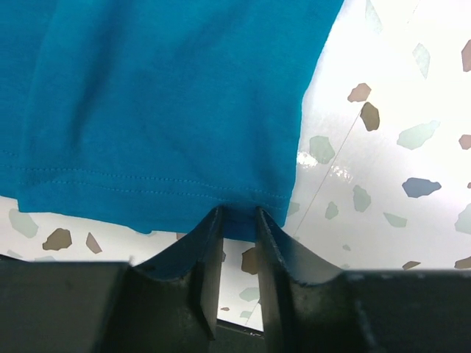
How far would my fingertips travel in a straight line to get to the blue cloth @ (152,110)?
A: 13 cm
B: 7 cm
B

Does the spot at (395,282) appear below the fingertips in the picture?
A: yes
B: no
A

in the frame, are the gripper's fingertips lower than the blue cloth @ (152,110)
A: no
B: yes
B

